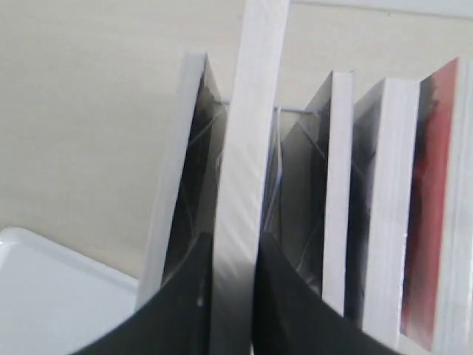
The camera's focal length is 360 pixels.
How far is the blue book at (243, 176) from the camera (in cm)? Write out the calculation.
Real span ≈ 1.2 cm
Endpoints: (220, 174), (265, 179)
Span in the image = √((265 - 220)² + (179 - 174)²) = 45 px
Distance = focal length · real span / span in the image = 360 · 1.2 / 45 = 9.6 cm
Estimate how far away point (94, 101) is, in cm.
42.5
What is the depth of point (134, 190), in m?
0.406
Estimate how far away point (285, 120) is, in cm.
40.5
